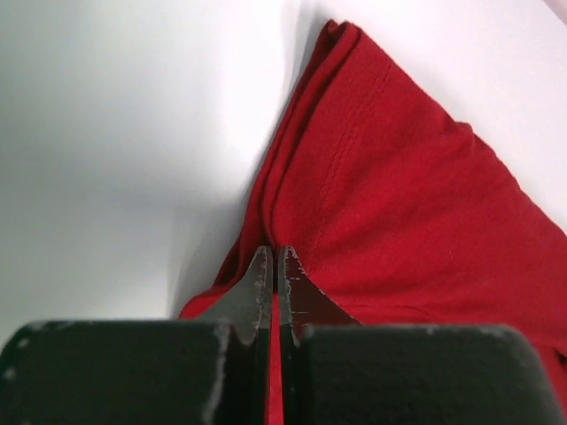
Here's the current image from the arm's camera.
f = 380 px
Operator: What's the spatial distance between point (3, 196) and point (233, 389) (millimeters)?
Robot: 111
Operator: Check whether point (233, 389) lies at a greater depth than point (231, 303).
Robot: Nope.
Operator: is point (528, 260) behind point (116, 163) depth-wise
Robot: Yep.
